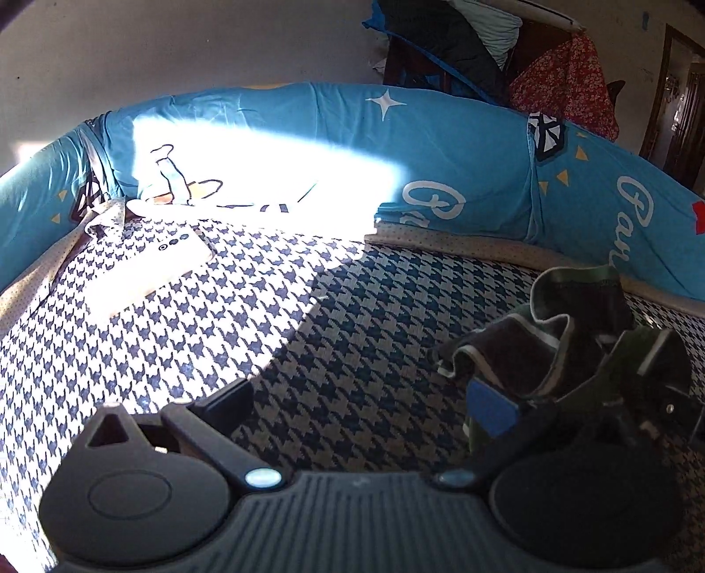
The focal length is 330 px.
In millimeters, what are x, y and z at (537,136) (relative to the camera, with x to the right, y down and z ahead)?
(217, -204, 321)

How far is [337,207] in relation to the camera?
40.9 cm

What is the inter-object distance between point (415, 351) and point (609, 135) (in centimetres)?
115.8

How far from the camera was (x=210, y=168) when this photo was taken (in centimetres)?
40.5

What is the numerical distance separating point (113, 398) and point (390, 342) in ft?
0.853

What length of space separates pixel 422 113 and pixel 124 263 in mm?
409

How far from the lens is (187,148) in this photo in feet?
1.288

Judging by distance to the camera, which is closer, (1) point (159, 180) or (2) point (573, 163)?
(2) point (573, 163)

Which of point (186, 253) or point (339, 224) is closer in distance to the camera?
point (186, 253)

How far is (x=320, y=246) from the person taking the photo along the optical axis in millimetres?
372

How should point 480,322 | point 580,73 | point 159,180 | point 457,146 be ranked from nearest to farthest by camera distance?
point 480,322 < point 457,146 < point 159,180 < point 580,73

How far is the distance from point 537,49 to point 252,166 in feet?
3.714

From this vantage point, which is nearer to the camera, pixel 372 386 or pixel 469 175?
pixel 372 386

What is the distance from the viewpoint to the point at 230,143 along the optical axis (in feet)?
1.259

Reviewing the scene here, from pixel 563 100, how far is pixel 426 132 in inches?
35.59

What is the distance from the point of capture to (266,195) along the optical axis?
16.28 inches

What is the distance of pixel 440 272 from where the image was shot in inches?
13.90

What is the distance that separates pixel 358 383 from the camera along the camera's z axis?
10.30 inches

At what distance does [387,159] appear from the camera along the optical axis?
1.214 ft

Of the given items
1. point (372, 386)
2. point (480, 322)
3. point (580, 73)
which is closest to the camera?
point (372, 386)

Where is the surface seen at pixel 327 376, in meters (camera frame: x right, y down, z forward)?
(-0.027, 0.059, 0.265)

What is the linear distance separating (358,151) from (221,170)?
0.641 feet

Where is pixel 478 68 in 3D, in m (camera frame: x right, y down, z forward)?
(0.418, -0.836, 0.888)
